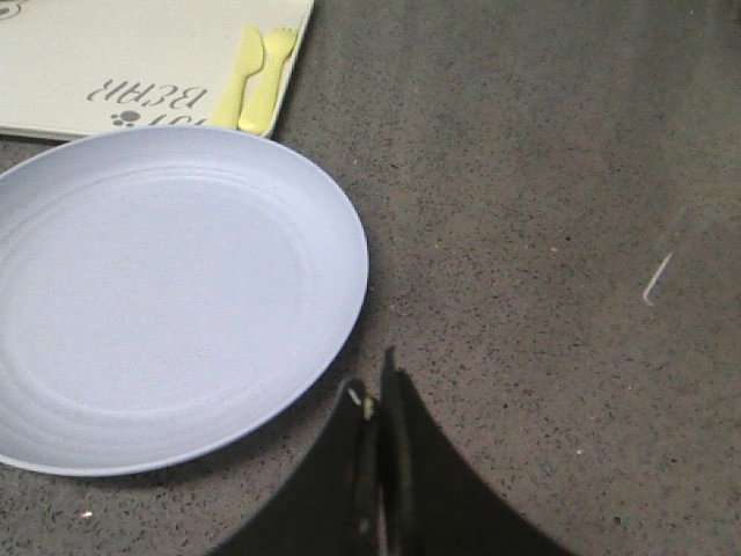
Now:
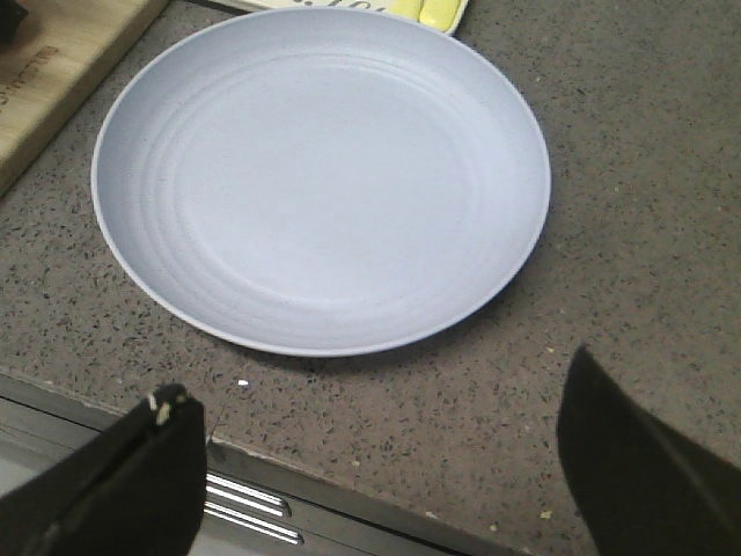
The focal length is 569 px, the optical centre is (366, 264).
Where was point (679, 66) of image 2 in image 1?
[475, 132]
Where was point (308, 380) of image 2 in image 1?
[157, 495]
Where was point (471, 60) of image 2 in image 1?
[285, 155]
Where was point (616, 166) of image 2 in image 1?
[434, 225]
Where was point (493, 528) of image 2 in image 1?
out of view
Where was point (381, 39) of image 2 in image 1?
[201, 148]
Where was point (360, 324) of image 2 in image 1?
[205, 424]
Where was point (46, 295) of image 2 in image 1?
out of view
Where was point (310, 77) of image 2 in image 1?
[137, 192]
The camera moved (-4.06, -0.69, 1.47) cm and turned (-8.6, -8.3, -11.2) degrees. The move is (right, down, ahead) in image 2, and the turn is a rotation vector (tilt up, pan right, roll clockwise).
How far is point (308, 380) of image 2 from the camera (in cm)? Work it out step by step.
In image 1: (157, 495)
Lens distortion: small
Without the rotation = (157, 495) rotated by (8.6, 8.3, 11.2) degrees = (224, 360)
Shift in x = 224 − 308 = -84 px
Pixels from centre = 224 − 366 = -142 px
Depth = (focal length × move right − pixels from centre × move ahead) / shift = (569 × (-4.06) − (-142) × 1.47) / (-84) = (-2310.14 − (-208.74)) / (-84) = -2101.4 / (-84) = 25.0 cm
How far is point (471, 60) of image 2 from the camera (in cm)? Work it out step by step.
In image 1: (285, 155)
Lens distortion: small
Without the rotation = (285, 155) rotated by (8.6, 8.3, 11.2) degrees = (398, 58)
Shift in x = 398 − 471 = -73 px
Pixels from centre = 398 − 366 = 32 px
Depth = (focal length × move right − pixels from centre × move ahead) / shift = (569 × (-4.06) − 32 × 1.47) / (-73) = (-2310.14 − 47.04) / (-73) = -2357.18 / (-73) = 32.3 cm
